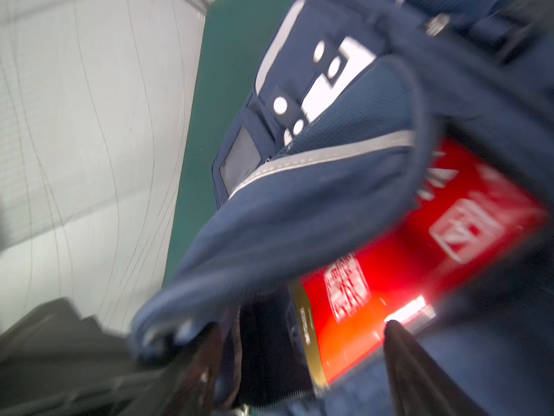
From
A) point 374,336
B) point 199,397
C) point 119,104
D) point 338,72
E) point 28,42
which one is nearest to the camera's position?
point 199,397

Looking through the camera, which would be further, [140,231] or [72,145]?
[140,231]

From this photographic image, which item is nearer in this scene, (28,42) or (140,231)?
(28,42)

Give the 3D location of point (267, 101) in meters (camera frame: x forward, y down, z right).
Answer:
(0.268, -0.114, -0.010)

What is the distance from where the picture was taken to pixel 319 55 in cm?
23.3

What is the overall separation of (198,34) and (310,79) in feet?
1.577

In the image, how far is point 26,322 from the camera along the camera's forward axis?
0.339ft

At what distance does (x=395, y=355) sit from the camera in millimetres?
84

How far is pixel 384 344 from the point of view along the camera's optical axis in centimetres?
9.5

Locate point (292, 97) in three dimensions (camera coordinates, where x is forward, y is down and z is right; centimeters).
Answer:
(25.1, -11.2, 1.8)

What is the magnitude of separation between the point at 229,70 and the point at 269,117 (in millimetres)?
303

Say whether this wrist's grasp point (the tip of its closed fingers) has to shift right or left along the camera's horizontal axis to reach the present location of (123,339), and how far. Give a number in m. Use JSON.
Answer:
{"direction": "left", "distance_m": 0.083}

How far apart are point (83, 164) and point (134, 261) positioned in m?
0.220

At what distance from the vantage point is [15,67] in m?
0.386

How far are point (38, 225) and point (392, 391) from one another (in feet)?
1.896

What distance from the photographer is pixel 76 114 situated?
0.443 m

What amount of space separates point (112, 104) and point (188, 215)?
0.815ft

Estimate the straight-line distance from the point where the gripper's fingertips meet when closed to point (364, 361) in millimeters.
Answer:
78

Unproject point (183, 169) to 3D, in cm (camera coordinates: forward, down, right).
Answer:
(57.7, -8.7, -22.3)

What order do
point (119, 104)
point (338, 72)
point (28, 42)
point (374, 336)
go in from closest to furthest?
point (374, 336) → point (338, 72) → point (28, 42) → point (119, 104)

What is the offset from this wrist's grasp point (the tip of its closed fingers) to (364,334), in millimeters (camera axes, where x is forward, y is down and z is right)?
(46, 22, 48)

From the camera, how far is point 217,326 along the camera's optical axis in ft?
0.321

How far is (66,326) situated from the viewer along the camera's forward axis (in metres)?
0.111

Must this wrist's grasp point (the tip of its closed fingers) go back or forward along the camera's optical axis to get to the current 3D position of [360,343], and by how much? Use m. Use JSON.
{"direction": "forward", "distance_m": 0.047}

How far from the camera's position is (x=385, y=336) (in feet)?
0.312

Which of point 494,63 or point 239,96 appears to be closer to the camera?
point 494,63

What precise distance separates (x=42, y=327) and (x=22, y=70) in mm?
484
